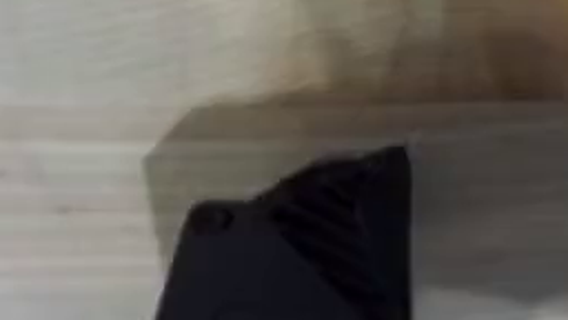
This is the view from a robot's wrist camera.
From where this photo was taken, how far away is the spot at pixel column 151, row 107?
7.9 inches

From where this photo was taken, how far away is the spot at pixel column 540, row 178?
8.7 inches

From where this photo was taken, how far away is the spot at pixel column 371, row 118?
8.2 inches

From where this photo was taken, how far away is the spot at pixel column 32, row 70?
7.7 inches

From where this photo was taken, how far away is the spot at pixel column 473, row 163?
8.5 inches

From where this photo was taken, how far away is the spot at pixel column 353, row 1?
7.8 inches

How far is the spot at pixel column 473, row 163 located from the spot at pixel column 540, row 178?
0.8 inches

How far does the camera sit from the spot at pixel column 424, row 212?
8.6 inches

